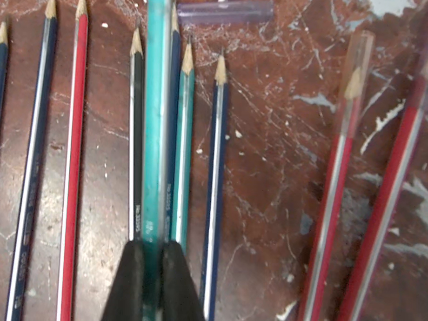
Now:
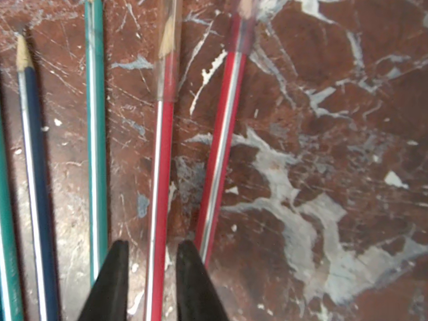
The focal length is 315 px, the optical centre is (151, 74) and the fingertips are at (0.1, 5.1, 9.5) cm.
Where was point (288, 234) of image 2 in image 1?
out of view
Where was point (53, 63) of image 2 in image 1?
[242, 84]
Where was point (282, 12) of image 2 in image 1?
out of view
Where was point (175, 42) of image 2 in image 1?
[362, 89]
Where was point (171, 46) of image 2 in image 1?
[358, 92]
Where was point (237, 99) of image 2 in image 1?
[414, 151]
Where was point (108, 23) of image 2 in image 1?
[295, 61]
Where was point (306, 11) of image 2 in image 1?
out of view
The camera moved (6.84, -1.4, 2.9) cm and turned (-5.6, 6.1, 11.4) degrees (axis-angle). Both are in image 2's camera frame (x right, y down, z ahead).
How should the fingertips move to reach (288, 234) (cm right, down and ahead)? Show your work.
Match in image 1: out of view, so can't triangulate
Depth ≈ 12.3 cm
Right of the camera ≈ 5.4 cm
Down from the camera ≈ 5.8 cm
Offset = (right, down, depth) - fingertips = (5.4, 5.8, 12.3) - (0.1, 5.1, 9.5) = (5.3, 0.7, 2.8) cm
Would the fingertips close on that exact spot? no
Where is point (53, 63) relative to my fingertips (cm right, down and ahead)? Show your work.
Match in image 1: (242, 84)
Lens distortion: small
With the camera's turn undone = (242, 84) rotated by (5.6, -6.1, -11.4) degrees = (204, 39)
Parallax in x = 204 - 53 = 151 px
Pixels from centre = 204 - 151 = 53 px
Depth = (focal length * move right - pixels from centre * move ahead) / parallax = (315 * 6.84 - 53 * 2.9) / 151 = (2154.6 - 153.7) / 151 = 2000.9 / 151 = 13.3 cm
Right of the camera = (x - centre x) * depth / focal length = (53 - 151) * 13.3 / 315 = -4.1 cm
Down from the camera = (y - centre y) * depth / focal length = (63 - 74) * 13.3 / 315 = -0.5 cm
Offset = (right, down, depth) - fingertips = (-4.1, -0.5, 13.3) - (0.1, 5.1, 9.5) = (-4.2, -5.6, 3.8) cm
Would the fingertips close on that exact spot? no
